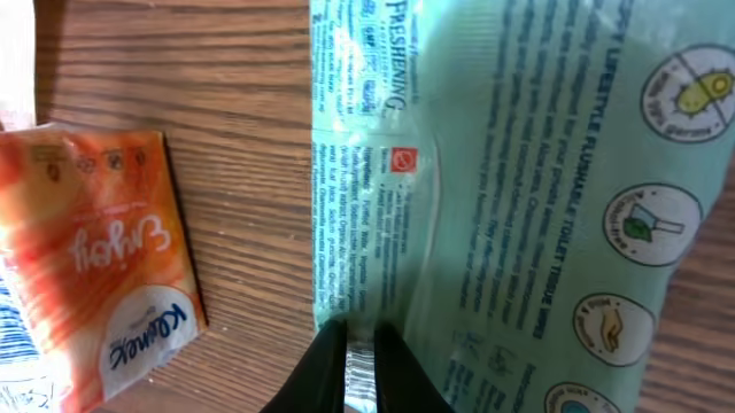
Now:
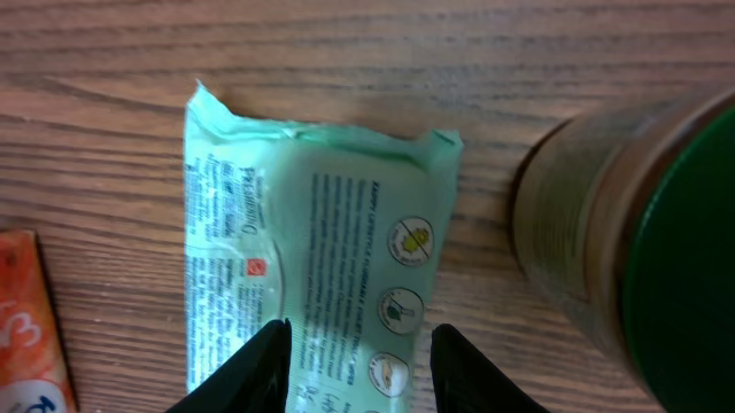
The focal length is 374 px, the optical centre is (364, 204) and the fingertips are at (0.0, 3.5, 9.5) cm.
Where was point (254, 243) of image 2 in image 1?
[402, 125]
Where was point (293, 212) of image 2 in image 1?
[465, 68]
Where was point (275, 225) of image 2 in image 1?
[434, 94]
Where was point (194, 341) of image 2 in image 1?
[322, 255]
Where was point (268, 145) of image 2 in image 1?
out of view
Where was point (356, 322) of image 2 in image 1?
[558, 245]
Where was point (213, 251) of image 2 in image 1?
[346, 136]
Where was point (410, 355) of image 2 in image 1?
[662, 300]
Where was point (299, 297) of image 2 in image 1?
[463, 206]
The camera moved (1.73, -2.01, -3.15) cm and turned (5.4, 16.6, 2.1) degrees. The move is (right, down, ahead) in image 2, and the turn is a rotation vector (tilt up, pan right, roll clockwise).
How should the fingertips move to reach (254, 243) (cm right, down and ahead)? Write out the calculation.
In image 1: (402, 125)
Lens distortion: small
With the camera's turn undone = (402, 125) rotated by (-5.4, -16.6, -2.1) degrees = (291, 161)
Parallax in y = 161 - 243 = -82 px
Pixels from centre = 161 - 204 = -43 px
Depth = (focal length * move down - pixels from centre * move ahead) / parallax = (374 * (-2.01) - (-43) * (-3.15)) / (-82) = (-751.74 - 135.45) / (-82) = -887.19 / (-82) = 10.8 cm
Right of the camera = (x - centre x) * depth / focal length = (254 - 364) * 10.8 / 374 = -3.2 cm
Down from the camera = (y - centre y) * depth / focal length = (243 - 204) * 10.8 / 374 = 1.1 cm
From the fingertips = (right, down, depth) - fingertips = (-3.2, 1.1, 10.8) - (0.0, 3.5, 9.5) = (-3.2, -2.4, 1.3) cm
Would closing now pinch that exact spot? no
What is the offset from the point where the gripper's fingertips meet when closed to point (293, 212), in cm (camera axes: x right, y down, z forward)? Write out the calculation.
In image 1: (465, 68)
Lens distortion: small
With the camera's turn undone = (465, 68) rotated by (-5.4, -16.6, -2.1) degrees = (349, 109)
Parallax in y = 109 - 212 = -103 px
Pixels from centre = 109 - 204 = -95 px
Depth = (focal length * move down - pixels from centre * move ahead) / parallax = (374 * (-2.01) - (-95) * (-3.15)) / (-103) = (-751.74 - 299.25) / (-103) = -1050.99 / (-103) = 10.2 cm
Right of the camera = (x - centre x) * depth / focal length = (293 - 364) * 10.2 / 374 = -1.9 cm
Down from the camera = (y - centre y) * depth / focal length = (212 - 204) * 10.2 / 374 = 0.2 cm
From the fingertips = (right, down, depth) - fingertips = (-1.9, 0.2, 10.2) - (0.0, 3.5, 9.5) = (-1.9, -3.3, 0.7) cm
Would closing now pinch that exact spot? no
